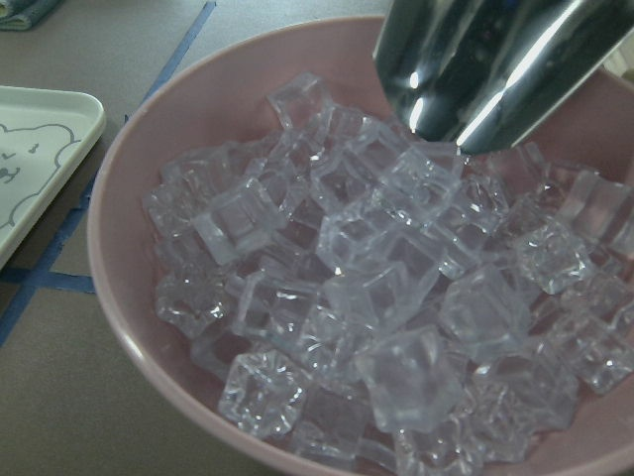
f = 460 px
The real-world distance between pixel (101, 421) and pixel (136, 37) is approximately 13.3 inches.
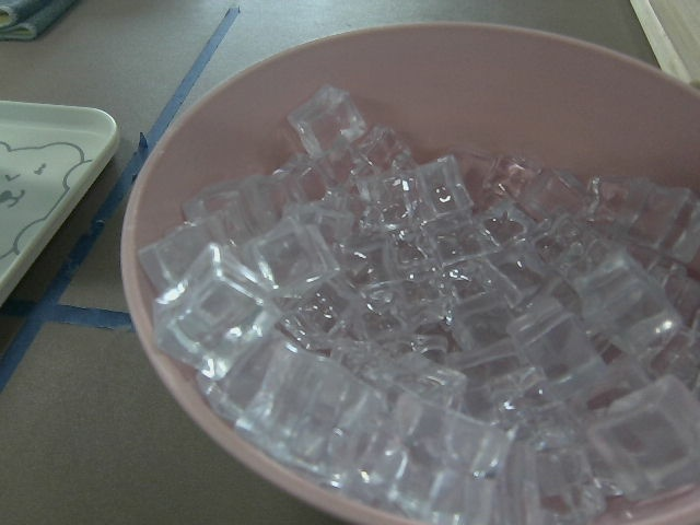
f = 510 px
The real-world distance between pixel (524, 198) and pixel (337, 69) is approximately 3.9 inches.
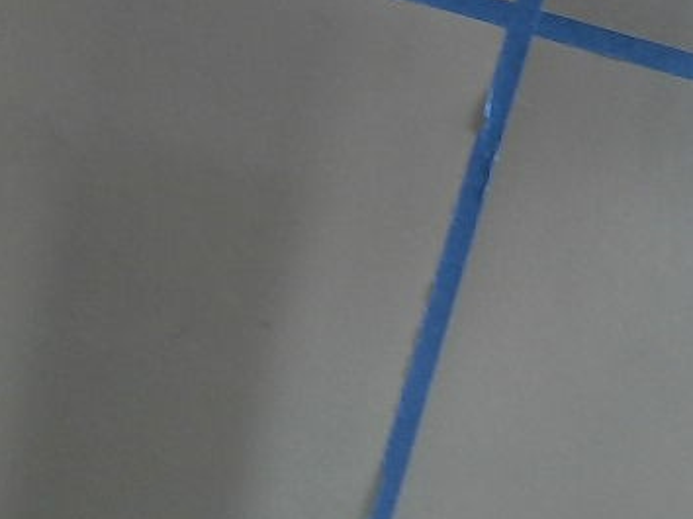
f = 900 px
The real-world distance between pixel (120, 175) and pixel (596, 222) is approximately 7.1 inches.
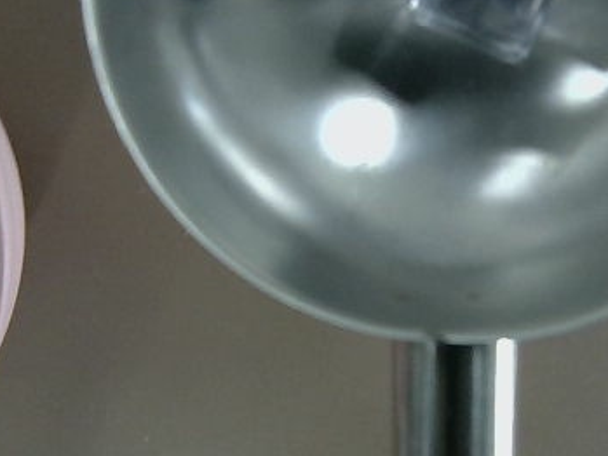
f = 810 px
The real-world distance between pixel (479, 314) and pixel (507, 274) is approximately 0.6 inches.
